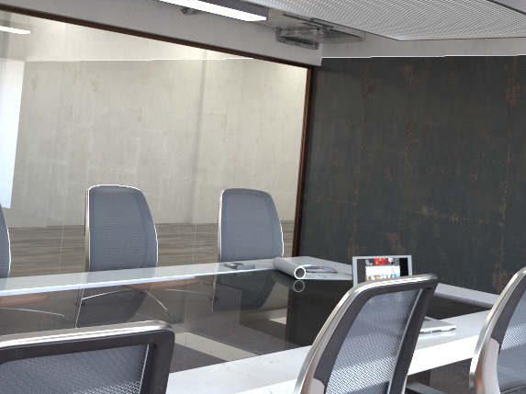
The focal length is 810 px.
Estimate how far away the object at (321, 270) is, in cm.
484.4
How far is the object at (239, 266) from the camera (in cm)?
478.2
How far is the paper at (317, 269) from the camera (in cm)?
477.0
